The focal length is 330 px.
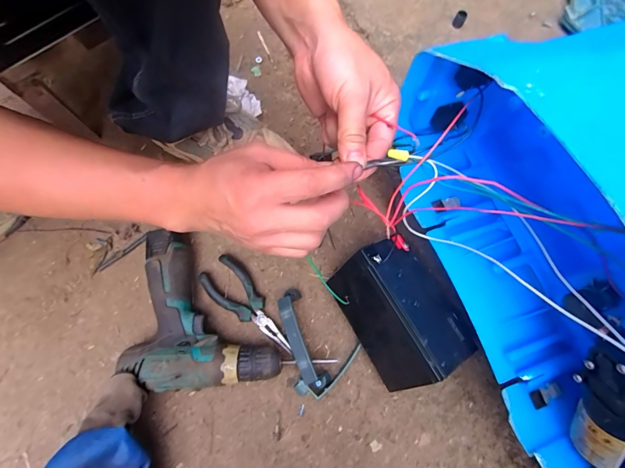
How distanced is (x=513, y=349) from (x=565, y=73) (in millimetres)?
236

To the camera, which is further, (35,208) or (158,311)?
(158,311)

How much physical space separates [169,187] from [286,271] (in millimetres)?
234

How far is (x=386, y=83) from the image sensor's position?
27.6 centimetres

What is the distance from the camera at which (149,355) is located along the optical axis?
1.272ft

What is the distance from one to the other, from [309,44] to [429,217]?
0.681 feet

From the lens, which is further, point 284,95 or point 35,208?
point 284,95

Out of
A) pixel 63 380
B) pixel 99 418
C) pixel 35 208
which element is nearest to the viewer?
pixel 35 208

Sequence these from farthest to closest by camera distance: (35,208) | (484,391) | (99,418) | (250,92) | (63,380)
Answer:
(250,92) > (63,380) > (484,391) > (99,418) > (35,208)

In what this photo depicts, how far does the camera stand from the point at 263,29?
61.1cm

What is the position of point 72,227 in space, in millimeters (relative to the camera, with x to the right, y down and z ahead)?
(-350, -9, 489)

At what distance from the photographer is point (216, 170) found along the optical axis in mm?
247

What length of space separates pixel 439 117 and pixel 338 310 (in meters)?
0.27

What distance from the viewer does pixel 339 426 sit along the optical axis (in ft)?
1.33

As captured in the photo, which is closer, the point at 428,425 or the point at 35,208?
the point at 35,208

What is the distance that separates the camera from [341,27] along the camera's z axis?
0.27 m

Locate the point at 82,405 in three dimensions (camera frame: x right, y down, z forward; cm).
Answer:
(-28.6, 21.4, 41.6)

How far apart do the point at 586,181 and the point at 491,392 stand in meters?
0.24

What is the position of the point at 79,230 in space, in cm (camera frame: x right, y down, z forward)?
(-33.9, -0.5, 48.8)

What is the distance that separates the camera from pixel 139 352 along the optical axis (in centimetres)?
39.4

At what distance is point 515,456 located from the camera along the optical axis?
1.223ft

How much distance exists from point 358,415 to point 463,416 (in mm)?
129

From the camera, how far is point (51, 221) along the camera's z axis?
491mm
